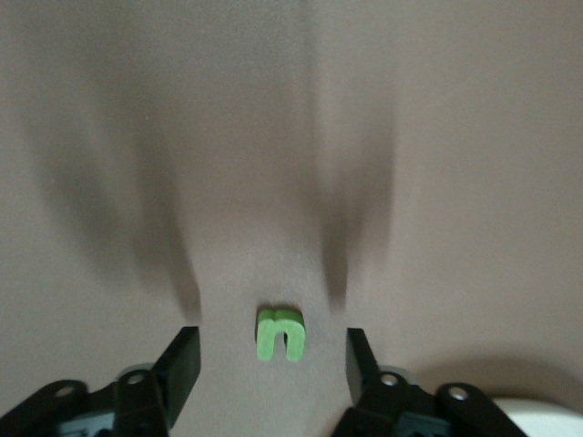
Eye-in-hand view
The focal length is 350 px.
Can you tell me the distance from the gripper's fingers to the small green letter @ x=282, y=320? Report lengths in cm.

1.7cm

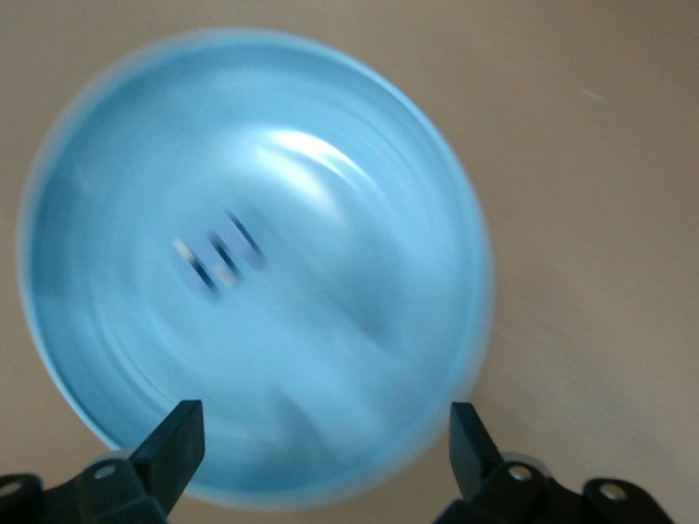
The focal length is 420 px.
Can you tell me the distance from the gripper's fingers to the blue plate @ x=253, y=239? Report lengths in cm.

8.7cm

